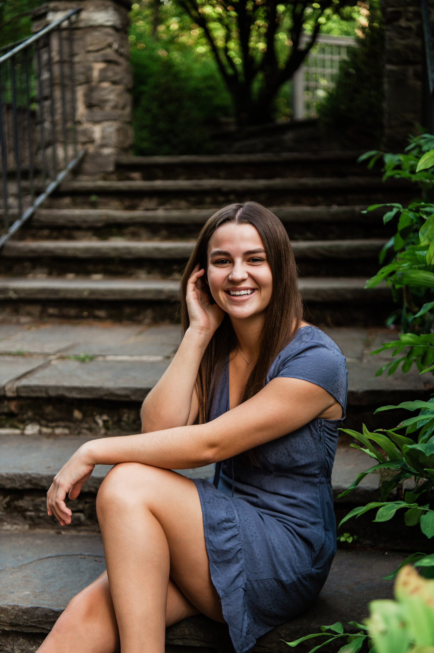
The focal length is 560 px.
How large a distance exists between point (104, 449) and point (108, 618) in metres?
0.39

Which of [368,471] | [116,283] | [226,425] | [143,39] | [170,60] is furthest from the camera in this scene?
[143,39]

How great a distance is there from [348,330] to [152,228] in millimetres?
1656

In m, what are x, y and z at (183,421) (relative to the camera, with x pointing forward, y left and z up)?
(1.54, 0.09, -0.26)

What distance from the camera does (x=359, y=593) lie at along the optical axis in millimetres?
1483

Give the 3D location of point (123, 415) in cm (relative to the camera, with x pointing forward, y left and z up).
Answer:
(220, 37, -35)

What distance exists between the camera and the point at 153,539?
1247 millimetres

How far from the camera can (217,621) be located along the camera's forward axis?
1395 millimetres

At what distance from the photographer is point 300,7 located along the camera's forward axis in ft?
22.8

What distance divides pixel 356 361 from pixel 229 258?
104 centimetres

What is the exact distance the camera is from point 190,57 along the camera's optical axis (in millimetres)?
10328

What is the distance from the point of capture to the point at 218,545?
1.29m

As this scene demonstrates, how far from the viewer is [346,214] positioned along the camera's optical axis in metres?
3.48

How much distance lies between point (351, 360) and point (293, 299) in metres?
0.92

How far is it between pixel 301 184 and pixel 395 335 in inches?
61.2

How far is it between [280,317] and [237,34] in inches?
316

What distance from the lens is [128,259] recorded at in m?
3.57

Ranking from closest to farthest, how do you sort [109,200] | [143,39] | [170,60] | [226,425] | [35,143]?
[226,425] → [109,200] → [35,143] → [170,60] → [143,39]

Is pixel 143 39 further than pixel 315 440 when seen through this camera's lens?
Yes

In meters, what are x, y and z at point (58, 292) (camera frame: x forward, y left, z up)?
(3.27, 0.93, 0.20)

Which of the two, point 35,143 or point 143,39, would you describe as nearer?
point 35,143

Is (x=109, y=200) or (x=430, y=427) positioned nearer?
(x=430, y=427)

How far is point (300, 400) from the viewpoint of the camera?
1305 millimetres
